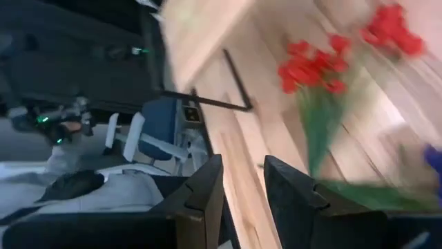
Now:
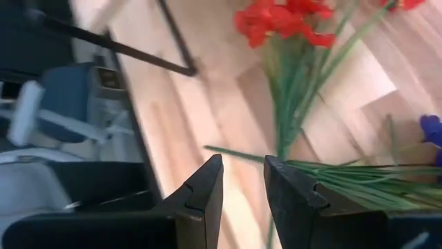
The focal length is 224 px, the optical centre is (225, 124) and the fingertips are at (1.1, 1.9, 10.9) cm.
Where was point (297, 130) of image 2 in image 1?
[327, 155]
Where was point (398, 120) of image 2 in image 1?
[410, 150]
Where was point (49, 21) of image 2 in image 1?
[164, 92]
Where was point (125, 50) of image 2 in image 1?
[205, 101]
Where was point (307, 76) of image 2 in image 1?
[331, 111]
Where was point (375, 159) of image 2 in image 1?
[391, 181]
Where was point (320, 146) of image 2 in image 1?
[347, 169]
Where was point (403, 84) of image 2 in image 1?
[413, 121]
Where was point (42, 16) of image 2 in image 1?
[160, 90]
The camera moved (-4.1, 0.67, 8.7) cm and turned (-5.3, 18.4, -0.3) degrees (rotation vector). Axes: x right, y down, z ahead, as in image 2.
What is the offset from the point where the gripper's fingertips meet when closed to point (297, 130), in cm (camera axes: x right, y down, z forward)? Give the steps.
In image 1: (327, 155)
Lens distortion: small
With the camera's turn undone = (327, 155) rotated by (5.3, -18.4, 0.3) degrees = (248, 133)
Disparity in x = 248 - 297 = -49 px
Pixels from centre = 248 - 225 = 23 px
Depth = (focal length * move right - pixels from centre * move ahead) / disparity = (224 * (-4.1) - 23 * 8.7) / (-49) = (-918.4 - 200.1) / (-49) = -1118.5 / (-49) = 22.8 cm
Right of the camera = (x - centre x) * depth / focal length = (297 - 225) * 22.8 / 224 = 7.3 cm
Down from the camera = (y - centre y) * depth / focal length = (130 - 124) * 22.8 / 224 = 0.6 cm
From the fingertips = (right, down, depth) - fingertips = (7.3, 0.6, 22.8) - (1.1, 1.9, 10.9) = (6.2, -1.3, 11.9) cm
Is that point where the fingertips would close? no
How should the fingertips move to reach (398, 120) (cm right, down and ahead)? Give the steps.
In image 1: (410, 150)
Lens distortion: small
With the camera's turn undone = (410, 150) rotated by (5.3, -18.4, 0.3) degrees = (311, 127)
Disparity in x = 311 - 398 = -87 px
Pixels from centre = 311 - 225 = 86 px
Depth = (focal length * move right - pixels from centre * move ahead) / disparity = (224 * (-4.1) - 86 * 8.7) / (-87) = (-918.4 - 748.2) / (-87) = -1666.6 / (-87) = 19.2 cm
Right of the camera ~ 15.1 cm
Down from the camera ~ -0.4 cm
From the fingertips = (right, down, depth) - fingertips = (15.1, -0.4, 19.2) - (1.1, 1.9, 10.9) = (14.0, -2.3, 8.3) cm
Is that point where the fingertips would close? no
